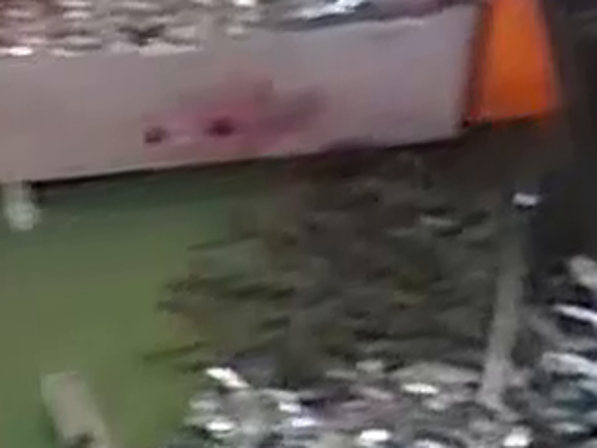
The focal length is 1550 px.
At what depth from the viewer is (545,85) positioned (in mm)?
487

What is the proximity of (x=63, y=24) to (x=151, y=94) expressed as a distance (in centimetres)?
5.8

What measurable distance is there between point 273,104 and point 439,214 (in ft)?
0.20

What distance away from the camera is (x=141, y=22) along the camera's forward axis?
1.682ft

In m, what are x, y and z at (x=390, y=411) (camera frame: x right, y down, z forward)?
(0.024, 0.050, 0.423)

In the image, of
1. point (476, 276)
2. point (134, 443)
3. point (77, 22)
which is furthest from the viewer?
point (77, 22)

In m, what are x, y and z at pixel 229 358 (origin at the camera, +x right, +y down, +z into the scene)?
(-0.019, 0.038, 0.435)

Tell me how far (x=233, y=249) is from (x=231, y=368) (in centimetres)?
4.3

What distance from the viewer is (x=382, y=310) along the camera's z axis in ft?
1.46

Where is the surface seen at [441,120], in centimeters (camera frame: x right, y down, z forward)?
(4.4, -3.3, 49.4)

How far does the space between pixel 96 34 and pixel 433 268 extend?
13.8 centimetres

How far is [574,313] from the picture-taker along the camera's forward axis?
439 mm

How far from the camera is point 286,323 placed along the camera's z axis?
0.44 metres

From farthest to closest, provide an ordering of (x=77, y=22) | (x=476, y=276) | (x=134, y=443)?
(x=77, y=22) > (x=476, y=276) > (x=134, y=443)

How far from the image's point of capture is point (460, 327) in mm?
443

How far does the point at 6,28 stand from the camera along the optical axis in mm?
505

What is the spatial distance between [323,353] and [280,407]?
2.2cm

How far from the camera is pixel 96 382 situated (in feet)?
1.40

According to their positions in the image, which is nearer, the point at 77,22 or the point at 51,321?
the point at 51,321

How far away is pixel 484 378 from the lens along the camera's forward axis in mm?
431

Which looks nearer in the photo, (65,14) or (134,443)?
(134,443)

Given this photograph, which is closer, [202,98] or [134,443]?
[134,443]
